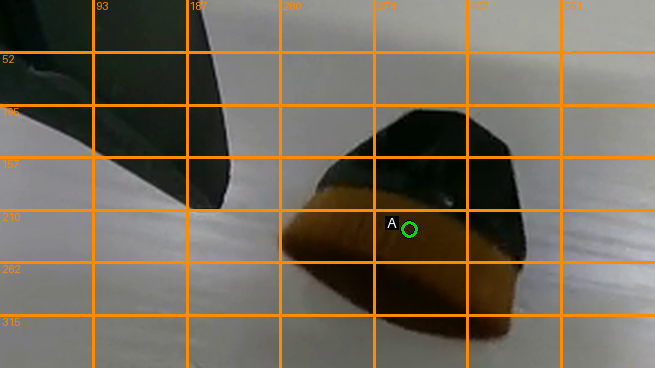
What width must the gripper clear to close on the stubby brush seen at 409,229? approximately 4.3cm
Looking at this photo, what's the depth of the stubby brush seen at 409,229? approximately 15.8cm
